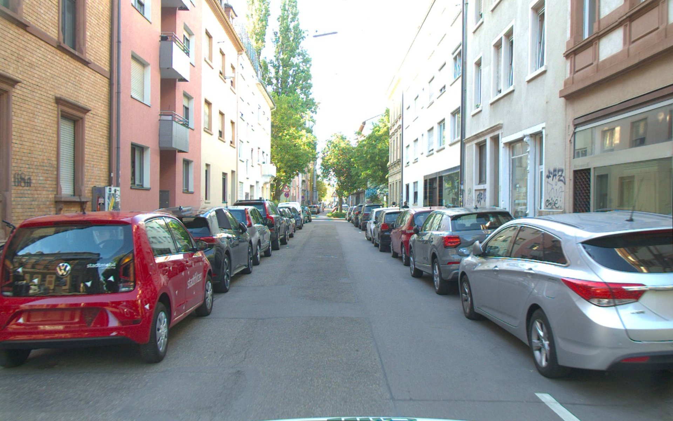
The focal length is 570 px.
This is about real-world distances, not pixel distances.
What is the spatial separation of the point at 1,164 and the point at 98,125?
178 inches

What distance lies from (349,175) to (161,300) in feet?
224

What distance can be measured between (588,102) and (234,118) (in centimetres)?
2648

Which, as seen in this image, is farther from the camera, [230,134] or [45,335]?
[230,134]

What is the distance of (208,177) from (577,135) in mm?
20337

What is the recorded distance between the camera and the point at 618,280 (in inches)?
183

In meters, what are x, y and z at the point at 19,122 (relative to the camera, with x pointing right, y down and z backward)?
(-6.43, -1.61, -11.27)

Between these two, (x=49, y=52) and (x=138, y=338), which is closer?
(x=138, y=338)

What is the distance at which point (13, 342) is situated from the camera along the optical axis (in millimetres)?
5201

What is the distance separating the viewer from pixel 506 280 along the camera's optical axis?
6.60m

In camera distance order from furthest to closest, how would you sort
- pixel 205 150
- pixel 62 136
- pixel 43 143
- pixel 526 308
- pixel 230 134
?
pixel 230 134 > pixel 205 150 > pixel 62 136 > pixel 43 143 > pixel 526 308

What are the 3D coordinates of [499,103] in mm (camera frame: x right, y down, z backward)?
(5392, -3365, -19348)

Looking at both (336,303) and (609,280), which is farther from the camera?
(336,303)

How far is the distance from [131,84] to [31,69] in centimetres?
604

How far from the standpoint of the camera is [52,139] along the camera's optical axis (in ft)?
41.4

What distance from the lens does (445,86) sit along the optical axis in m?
29.1

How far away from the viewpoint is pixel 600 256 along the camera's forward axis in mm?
4806

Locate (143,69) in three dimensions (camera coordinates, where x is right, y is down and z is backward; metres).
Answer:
(-6.75, -4.43, -19.21)

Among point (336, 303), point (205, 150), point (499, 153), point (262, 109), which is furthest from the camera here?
point (262, 109)

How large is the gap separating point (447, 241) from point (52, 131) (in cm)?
898

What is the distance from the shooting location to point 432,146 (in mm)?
32736

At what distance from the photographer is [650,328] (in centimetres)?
452

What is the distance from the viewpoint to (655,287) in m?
4.54
